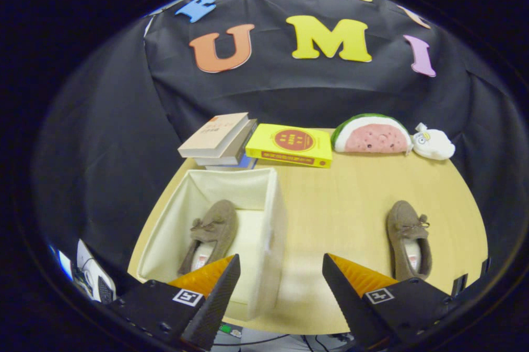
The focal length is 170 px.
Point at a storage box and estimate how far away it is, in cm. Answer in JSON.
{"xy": [249, 186], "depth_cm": 31.0}
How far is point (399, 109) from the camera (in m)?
0.649
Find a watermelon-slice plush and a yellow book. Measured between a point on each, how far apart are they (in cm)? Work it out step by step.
Watermelon-slice plush: at (370, 133), depth: about 48.3 cm
Yellow book: at (279, 142), depth: about 52.2 cm
Offset in the image plane: about 30.1 cm
Depth offset = 52.2 - 48.3 = 3.9 cm
Straight-line distance = sqrt(offset in the image plane^2 + depth offset^2) = sqrt(30.1^2 + 3.9^2) = 30.4 cm
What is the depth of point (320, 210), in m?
0.389
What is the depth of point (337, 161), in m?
0.528
